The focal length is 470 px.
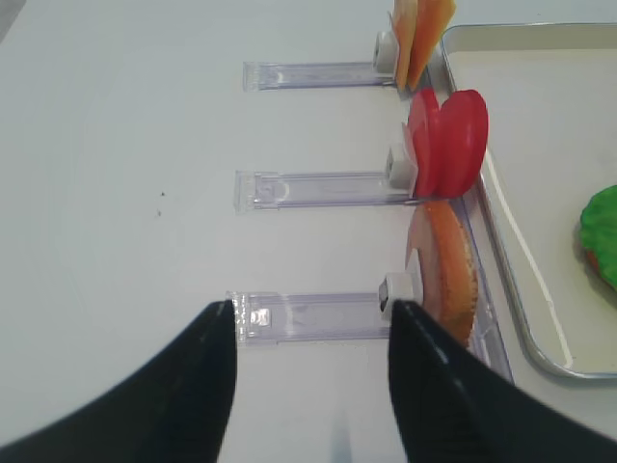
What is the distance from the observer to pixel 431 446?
87 millimetres

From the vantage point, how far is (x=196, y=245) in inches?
15.17

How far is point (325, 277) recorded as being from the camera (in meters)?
0.360

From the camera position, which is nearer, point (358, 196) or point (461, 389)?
point (461, 389)

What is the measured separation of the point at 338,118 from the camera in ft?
1.525

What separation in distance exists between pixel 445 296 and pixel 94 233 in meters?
0.293

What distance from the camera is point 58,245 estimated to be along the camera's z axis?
1.285 feet

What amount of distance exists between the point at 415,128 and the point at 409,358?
28.8 cm

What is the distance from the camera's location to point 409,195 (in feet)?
1.274

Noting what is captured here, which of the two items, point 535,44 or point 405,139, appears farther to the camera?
point 535,44

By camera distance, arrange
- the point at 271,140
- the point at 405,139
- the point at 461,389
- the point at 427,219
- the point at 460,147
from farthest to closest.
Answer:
the point at 271,140
the point at 405,139
the point at 460,147
the point at 427,219
the point at 461,389

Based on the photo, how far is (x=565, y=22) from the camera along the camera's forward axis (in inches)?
19.66

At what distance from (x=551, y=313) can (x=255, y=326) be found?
8.10 inches

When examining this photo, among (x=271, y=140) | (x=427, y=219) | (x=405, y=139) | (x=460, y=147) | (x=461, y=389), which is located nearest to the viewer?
(x=461, y=389)

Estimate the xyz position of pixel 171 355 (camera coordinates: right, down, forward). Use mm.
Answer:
(-26, 27, 88)

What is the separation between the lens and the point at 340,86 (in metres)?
0.491

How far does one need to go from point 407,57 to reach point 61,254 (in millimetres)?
343

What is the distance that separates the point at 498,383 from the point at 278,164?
364 millimetres

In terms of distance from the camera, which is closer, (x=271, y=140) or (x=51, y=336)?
(x=51, y=336)

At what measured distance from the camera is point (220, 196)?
414 mm

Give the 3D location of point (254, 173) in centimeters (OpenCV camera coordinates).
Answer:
(-4.9, -3.3, 42.7)

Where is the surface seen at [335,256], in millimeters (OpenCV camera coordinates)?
(20, 37, 371)

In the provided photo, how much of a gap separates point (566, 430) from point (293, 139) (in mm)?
399
